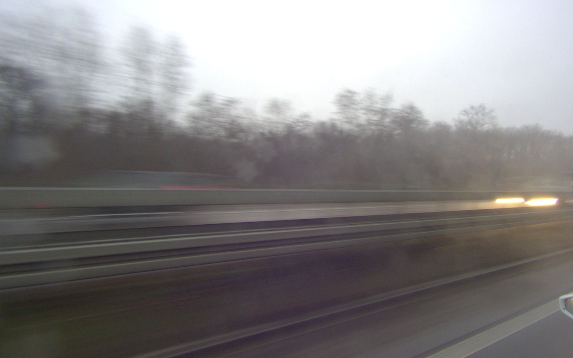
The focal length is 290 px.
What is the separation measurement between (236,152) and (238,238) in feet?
104

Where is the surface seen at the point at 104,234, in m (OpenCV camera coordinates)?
(-2.20, 0.62, 3.51)

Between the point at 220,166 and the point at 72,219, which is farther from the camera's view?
the point at 220,166

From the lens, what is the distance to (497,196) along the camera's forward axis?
6785mm

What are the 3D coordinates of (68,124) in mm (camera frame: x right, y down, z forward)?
(-19750, -4876, 26351)

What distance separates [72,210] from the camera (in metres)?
2.88

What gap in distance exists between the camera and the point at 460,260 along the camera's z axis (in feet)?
16.4

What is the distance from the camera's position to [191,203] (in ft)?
11.2

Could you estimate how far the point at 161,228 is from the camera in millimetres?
3700

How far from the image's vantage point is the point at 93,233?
346 cm

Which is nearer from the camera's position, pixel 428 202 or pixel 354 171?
pixel 354 171

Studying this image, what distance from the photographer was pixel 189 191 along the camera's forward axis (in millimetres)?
3396

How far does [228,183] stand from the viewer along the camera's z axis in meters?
3.63

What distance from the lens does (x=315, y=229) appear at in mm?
4130

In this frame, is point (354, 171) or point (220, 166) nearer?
point (354, 171)

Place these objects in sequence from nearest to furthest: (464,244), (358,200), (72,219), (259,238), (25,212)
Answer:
(25,212), (72,219), (259,238), (358,200), (464,244)

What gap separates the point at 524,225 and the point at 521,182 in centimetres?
1069

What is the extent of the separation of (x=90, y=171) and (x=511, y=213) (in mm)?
8952

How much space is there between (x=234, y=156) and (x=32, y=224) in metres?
32.0

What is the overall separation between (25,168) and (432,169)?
6003mm

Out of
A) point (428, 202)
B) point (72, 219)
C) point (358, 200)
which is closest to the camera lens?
point (72, 219)

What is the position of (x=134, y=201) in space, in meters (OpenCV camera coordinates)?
(-1.62, 0.21, 3.08)

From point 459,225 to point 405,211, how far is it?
4.29 ft
